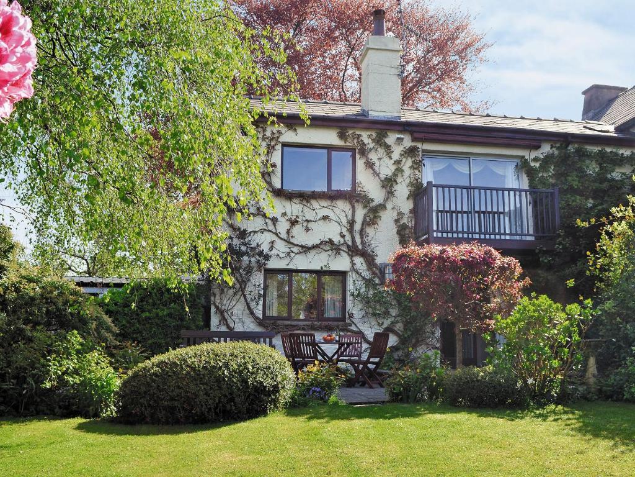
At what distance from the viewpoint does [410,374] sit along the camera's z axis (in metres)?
8.20

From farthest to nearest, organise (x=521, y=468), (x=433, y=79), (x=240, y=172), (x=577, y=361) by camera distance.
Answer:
(x=433, y=79), (x=577, y=361), (x=240, y=172), (x=521, y=468)

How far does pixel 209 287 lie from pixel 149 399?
5673 millimetres

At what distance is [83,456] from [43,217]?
2.75 meters

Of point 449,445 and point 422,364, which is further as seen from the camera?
point 422,364

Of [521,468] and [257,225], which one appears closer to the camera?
[521,468]

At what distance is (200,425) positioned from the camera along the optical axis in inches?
259

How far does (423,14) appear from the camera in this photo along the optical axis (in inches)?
819

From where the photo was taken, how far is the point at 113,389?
724 cm

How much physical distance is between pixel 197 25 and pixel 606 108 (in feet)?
52.0

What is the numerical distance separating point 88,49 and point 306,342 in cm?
673

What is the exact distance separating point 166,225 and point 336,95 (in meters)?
15.8

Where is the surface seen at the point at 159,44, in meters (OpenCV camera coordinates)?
(-1.45, -1.78, 5.31)

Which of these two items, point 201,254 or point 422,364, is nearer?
point 201,254

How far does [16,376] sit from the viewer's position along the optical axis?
7.29m

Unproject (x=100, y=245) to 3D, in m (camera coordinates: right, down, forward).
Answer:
(-2.50, 0.07, 6.66)

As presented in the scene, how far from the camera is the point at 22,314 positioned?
7828mm

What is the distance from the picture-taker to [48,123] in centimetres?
534

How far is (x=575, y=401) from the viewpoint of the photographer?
26.0 feet

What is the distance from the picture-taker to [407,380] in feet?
26.9

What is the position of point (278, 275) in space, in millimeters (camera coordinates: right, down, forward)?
(-862, 820, 12875)

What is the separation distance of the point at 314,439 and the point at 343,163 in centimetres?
857

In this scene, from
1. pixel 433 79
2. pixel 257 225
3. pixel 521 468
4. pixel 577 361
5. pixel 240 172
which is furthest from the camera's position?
pixel 433 79
